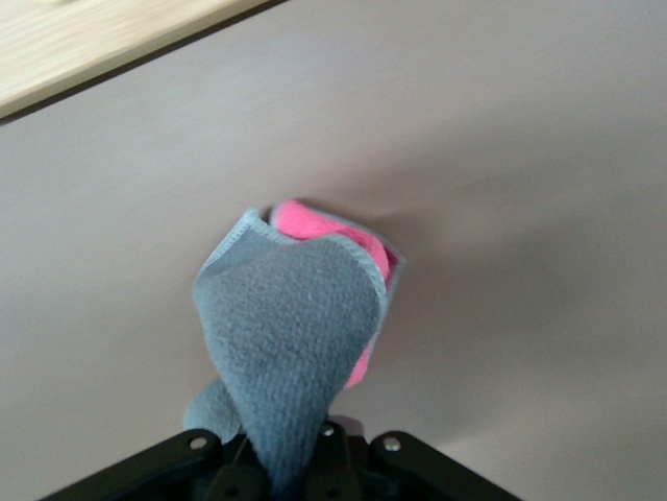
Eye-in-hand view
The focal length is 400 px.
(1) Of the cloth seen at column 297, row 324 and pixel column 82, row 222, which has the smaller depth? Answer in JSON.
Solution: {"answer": "cloth seen at column 297, row 324"}
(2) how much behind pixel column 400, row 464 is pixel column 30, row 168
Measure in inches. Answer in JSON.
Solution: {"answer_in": 4.1}
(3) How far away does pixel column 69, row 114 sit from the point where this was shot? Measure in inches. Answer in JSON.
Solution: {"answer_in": 7.8}
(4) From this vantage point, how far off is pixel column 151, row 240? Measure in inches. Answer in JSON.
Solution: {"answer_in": 8.3}
